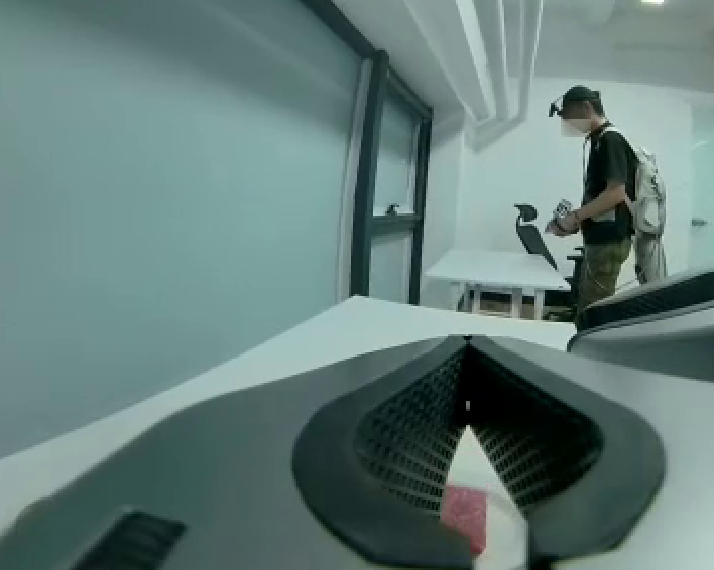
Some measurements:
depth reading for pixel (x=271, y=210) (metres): 1.08
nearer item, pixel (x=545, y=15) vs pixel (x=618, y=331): pixel (x=618, y=331)
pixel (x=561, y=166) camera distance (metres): 2.42
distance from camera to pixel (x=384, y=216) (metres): 1.78
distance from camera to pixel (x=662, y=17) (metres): 1.34
